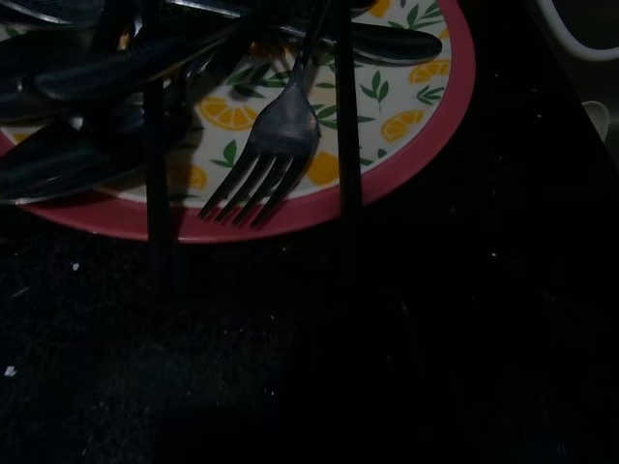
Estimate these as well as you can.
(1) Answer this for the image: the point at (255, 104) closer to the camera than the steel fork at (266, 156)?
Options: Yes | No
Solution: No
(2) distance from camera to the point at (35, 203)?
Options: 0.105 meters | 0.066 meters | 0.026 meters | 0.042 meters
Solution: 0.105 meters
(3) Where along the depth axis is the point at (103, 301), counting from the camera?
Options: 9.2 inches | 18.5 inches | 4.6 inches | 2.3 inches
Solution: 4.6 inches
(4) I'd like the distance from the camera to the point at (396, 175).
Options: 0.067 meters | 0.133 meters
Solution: 0.133 meters
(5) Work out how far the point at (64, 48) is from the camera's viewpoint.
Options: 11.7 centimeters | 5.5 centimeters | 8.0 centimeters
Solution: 11.7 centimeters
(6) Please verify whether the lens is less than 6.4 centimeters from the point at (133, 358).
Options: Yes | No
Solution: No
